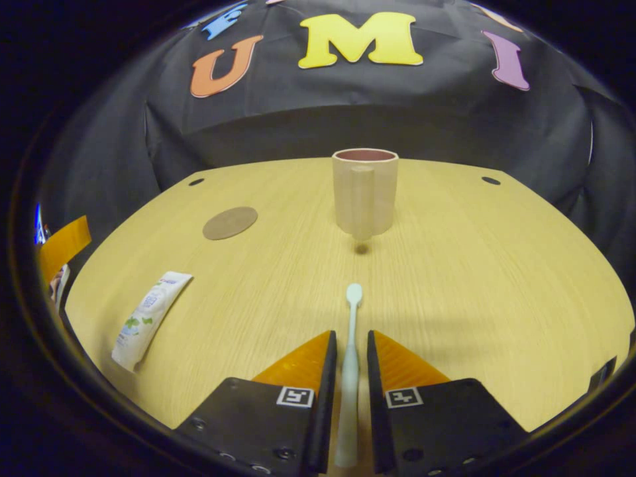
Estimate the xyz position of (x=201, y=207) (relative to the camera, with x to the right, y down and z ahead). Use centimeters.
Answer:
(-24.4, -7.3, 38.6)

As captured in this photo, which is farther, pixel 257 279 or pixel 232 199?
pixel 232 199

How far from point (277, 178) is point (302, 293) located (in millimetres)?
357

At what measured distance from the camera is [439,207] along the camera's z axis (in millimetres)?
282

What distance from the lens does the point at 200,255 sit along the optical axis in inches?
9.74

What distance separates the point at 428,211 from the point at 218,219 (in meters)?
0.329

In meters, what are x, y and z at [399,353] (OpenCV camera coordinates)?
(0.044, 0.076, 0.100)

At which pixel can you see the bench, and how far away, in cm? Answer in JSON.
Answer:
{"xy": [489, 278], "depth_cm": 15.8}

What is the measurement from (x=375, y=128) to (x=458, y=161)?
27.2cm

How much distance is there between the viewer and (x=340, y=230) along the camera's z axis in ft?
0.845

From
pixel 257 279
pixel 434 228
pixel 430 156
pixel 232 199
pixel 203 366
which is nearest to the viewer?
pixel 203 366

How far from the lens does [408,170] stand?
17.32 inches

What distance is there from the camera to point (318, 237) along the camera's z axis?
25.0 cm

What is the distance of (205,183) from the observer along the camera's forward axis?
547mm

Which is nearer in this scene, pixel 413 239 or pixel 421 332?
pixel 421 332

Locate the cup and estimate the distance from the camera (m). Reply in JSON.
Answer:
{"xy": [364, 193], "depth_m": 0.178}

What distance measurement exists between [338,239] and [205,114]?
2.489ft

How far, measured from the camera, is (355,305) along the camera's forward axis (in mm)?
159

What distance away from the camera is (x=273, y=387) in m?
0.068
